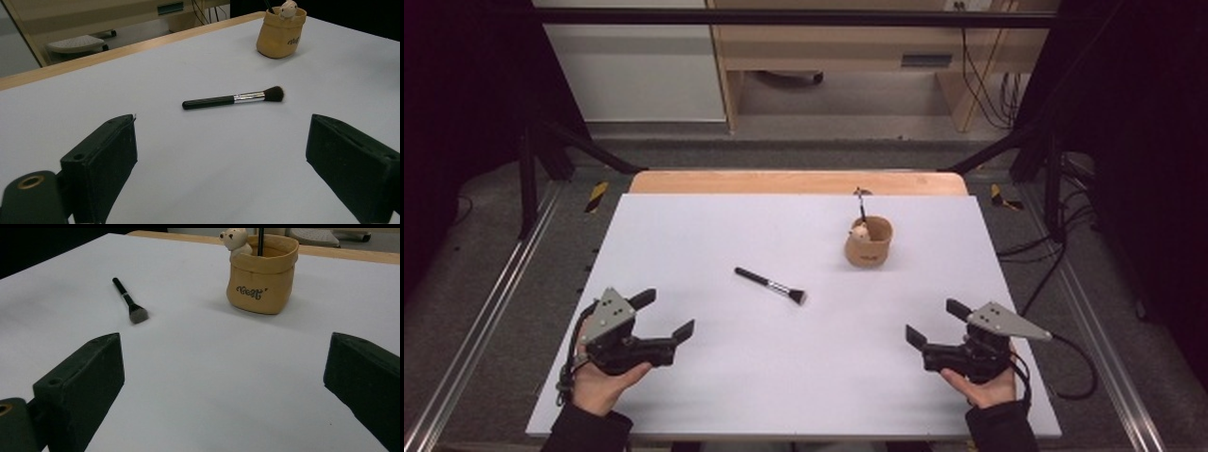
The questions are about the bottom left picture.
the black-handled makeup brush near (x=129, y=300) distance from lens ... 331 mm
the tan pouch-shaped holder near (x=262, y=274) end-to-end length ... 101 mm
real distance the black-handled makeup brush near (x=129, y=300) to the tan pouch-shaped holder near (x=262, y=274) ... 193 mm
